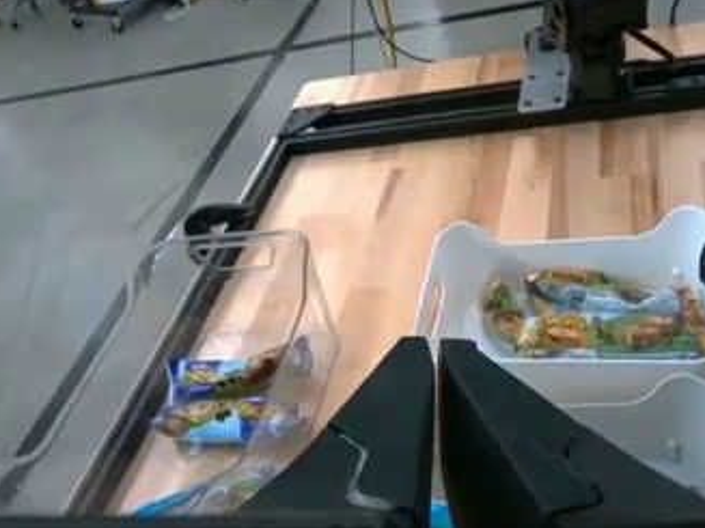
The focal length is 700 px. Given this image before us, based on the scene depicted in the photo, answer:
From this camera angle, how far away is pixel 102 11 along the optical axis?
4289mm

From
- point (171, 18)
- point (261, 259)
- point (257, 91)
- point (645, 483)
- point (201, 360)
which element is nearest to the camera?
point (645, 483)

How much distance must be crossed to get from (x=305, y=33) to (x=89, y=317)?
5.847 ft

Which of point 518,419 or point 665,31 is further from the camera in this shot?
point 665,31

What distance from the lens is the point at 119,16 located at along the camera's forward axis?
424.4 cm

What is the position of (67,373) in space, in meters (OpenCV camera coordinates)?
(-0.849, 0.327, 2.108)

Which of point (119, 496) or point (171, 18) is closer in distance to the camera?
point (119, 496)

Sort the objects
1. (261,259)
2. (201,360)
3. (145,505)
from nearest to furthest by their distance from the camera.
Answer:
(145,505), (201,360), (261,259)

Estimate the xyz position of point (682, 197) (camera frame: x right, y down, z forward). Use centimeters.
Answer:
(28.6, -5.8, 59.5)

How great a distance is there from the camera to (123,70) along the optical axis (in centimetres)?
375.4

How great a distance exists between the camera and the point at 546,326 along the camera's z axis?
0.477m

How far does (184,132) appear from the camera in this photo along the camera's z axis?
3.004 m

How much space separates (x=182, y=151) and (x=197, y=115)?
0.287 meters

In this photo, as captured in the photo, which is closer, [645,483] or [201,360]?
[645,483]

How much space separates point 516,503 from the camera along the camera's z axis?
6.5 cm

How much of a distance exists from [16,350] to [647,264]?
220.7cm

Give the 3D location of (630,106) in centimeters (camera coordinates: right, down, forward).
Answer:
(28.1, -15.9, 69.2)

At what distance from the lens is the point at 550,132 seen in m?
0.722

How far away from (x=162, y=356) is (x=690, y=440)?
43.6 centimetres

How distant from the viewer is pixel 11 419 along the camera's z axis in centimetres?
203.9

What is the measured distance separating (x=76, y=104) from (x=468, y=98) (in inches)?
128.88

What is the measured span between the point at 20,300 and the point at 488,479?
8.725ft

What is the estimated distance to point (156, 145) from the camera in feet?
9.788
